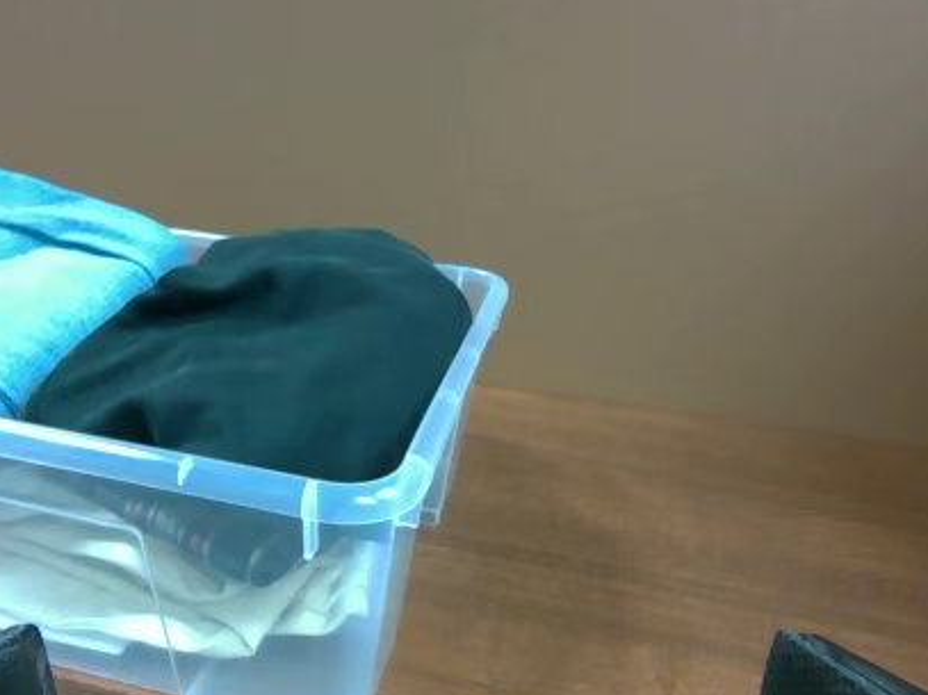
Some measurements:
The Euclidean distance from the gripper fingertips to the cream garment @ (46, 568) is 24.5cm.
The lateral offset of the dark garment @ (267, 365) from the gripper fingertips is 6.3cm to the left.
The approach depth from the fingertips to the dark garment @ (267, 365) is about 19.6cm.
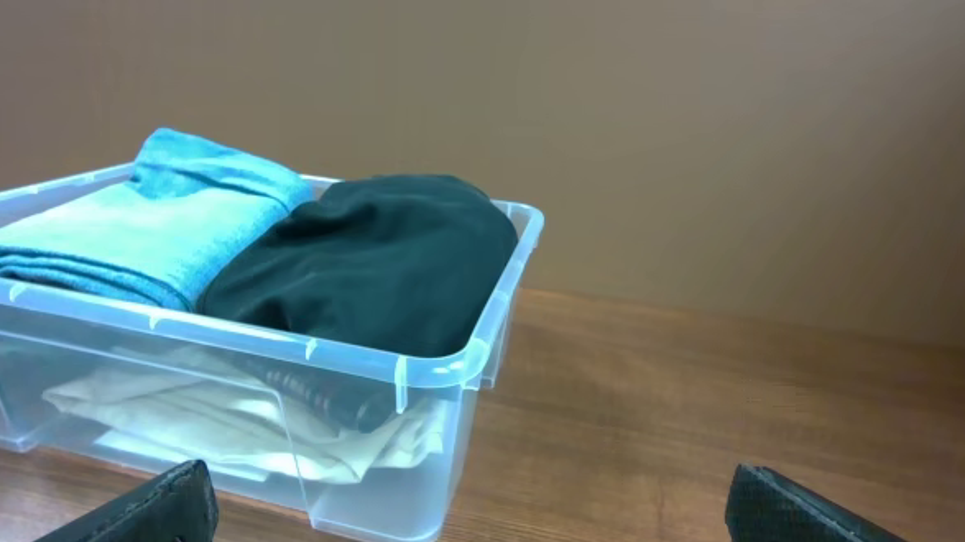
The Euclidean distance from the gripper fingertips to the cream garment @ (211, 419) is 24.5cm.
